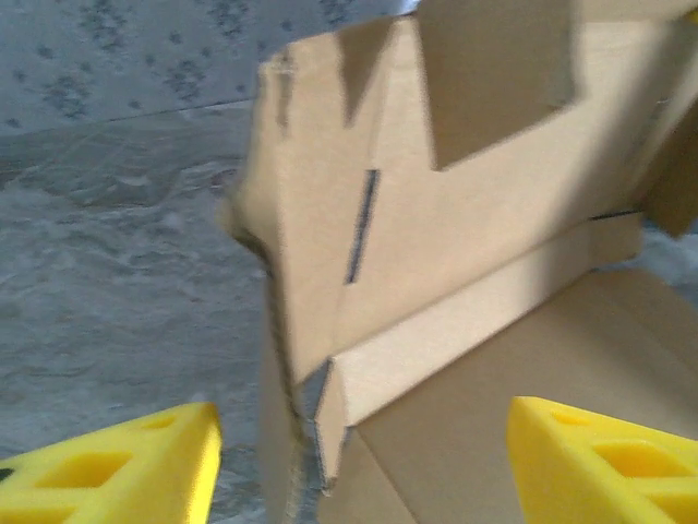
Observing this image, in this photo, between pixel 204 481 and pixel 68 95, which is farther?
pixel 68 95

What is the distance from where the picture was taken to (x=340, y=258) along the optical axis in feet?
0.539

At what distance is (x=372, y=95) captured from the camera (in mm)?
123

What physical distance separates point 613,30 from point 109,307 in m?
0.373

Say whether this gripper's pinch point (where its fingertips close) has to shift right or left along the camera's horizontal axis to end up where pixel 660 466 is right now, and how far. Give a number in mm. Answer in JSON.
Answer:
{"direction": "right", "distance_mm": 47}

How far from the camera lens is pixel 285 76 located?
85 millimetres

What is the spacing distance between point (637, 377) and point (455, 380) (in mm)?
165

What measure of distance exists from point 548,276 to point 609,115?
0.429 ft

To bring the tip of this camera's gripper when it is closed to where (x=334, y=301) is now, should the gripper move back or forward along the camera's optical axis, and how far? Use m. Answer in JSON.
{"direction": "forward", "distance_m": 0.090}

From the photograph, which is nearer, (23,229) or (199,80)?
(23,229)

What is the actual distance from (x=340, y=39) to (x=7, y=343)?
0.348m

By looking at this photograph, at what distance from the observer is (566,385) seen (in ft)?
1.009

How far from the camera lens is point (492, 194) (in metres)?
0.228

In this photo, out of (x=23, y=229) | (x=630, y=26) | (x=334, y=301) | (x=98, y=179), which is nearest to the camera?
(x=334, y=301)

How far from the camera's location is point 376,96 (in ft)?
0.411

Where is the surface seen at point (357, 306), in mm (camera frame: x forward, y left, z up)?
(205, -1, -21)

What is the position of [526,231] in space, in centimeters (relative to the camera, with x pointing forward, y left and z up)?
(29.1, -11.7, 2.1)

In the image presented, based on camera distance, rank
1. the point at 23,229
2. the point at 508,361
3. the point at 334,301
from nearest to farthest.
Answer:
the point at 334,301 < the point at 508,361 < the point at 23,229

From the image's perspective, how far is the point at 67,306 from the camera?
1.087 feet

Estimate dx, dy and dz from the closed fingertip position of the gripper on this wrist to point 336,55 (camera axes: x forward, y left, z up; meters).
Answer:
(0.004, 0.005, 0.082)

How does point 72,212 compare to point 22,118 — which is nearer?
point 72,212

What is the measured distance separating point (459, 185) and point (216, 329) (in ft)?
0.729

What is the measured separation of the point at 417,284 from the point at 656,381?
0.241 meters

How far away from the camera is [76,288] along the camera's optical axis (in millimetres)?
341

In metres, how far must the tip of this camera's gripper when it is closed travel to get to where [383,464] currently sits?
0.158

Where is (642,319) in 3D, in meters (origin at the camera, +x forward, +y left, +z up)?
(0.366, -0.250, -0.049)

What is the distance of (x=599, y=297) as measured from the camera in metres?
0.372
